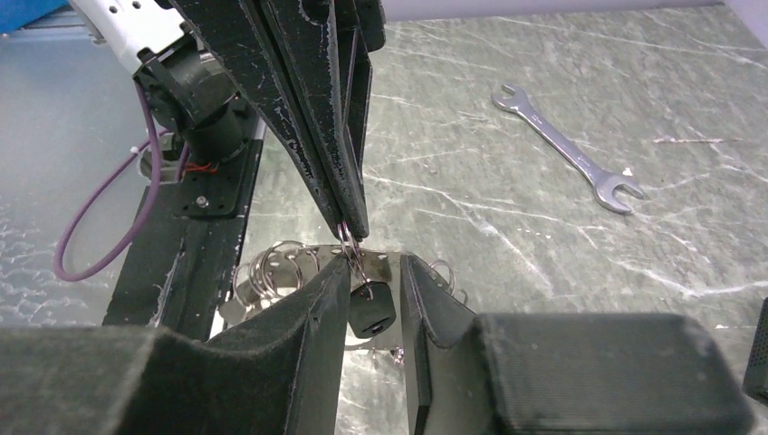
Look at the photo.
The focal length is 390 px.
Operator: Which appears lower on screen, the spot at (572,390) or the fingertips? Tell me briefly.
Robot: In the image, the spot at (572,390) appears lower than the fingertips.
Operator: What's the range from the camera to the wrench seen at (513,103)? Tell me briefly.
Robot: Looks like 20.1 inches.
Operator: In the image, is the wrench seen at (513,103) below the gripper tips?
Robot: No.
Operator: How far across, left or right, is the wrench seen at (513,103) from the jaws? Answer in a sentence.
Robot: That's 6.4 inches right.
